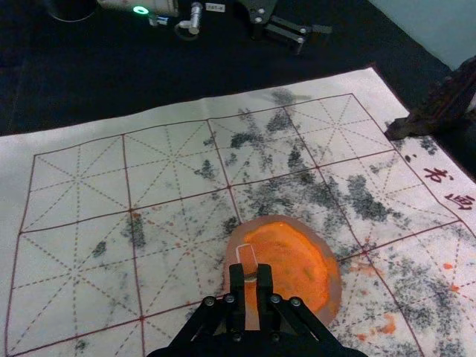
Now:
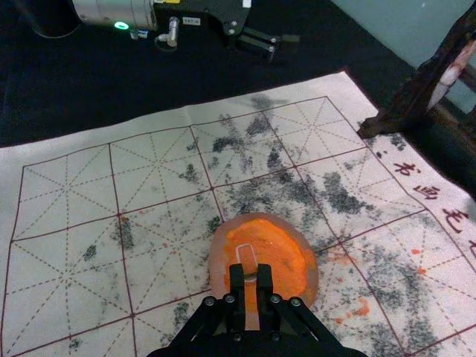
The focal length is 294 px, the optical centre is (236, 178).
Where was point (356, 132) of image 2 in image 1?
[384, 133]
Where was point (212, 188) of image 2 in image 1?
[229, 186]
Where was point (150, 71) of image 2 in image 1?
[167, 61]
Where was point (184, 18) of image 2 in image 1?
[207, 4]
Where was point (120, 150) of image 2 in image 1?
[133, 142]
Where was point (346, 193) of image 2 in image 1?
[372, 198]
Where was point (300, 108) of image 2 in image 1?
[323, 105]
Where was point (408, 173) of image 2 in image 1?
[440, 180]
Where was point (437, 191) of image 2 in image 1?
[472, 201]
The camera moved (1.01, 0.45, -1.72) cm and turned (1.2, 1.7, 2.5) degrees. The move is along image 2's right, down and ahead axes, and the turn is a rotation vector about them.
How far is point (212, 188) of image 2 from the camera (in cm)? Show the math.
In image 1: (229, 186)
Lens distortion: small
Without the rotation = (229, 186) rotated by (-1.2, -1.7, -2.5) degrees = (221, 193)
Disparity in x = 221 − 212 = 9 px, too small to triangulate
Depth by eye ≈ 31.4 cm
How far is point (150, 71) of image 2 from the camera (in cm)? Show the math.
In image 1: (167, 61)
Lens distortion: small
Without the rotation = (167, 61) rotated by (-1.2, -1.7, -2.5) degrees = (153, 71)
Disparity in x = 153 − 150 = 3 px, too small to triangulate
Depth by eye ≈ 43.2 cm
